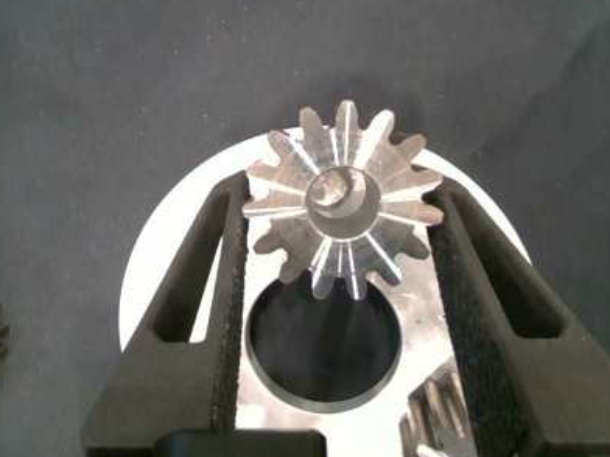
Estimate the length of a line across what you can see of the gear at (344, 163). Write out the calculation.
Physical span: about 3.8 cm
Edge pixels: (340, 276), (347, 101)
Span in pixels = sqrt((347 - 340)^2 + (276 - 101)^2) = 175 px
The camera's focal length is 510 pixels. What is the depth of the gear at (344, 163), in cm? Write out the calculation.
Depth = focal length * physical span / span in pixels = 510 * 3.8 / 175 = 11.1 cm
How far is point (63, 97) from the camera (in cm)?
17.0
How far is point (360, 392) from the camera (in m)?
0.167
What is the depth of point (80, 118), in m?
0.170
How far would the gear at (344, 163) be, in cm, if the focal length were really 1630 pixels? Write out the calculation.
Depth = focal length * physical span / span in pixels = 1630 * 3.8 / 175 = 35.4 cm
